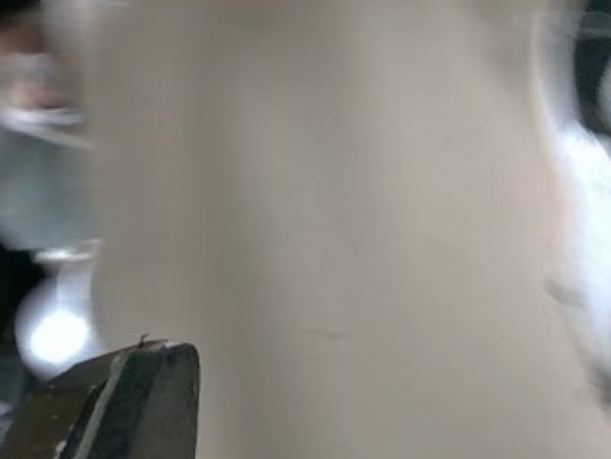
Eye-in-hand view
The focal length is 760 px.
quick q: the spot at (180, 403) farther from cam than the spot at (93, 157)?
no

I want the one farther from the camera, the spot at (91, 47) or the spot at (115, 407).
the spot at (91, 47)

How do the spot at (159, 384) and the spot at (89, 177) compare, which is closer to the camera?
the spot at (159, 384)

